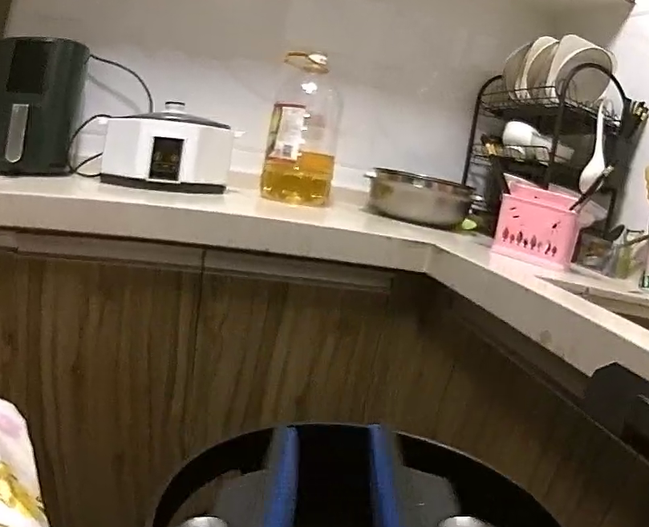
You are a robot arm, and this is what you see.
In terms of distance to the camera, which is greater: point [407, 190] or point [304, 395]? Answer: point [407, 190]
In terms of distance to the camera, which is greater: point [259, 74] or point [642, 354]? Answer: point [259, 74]
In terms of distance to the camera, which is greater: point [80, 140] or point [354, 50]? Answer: point [354, 50]
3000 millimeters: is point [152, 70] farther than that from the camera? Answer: no
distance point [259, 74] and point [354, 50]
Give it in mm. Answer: ~261 millimeters
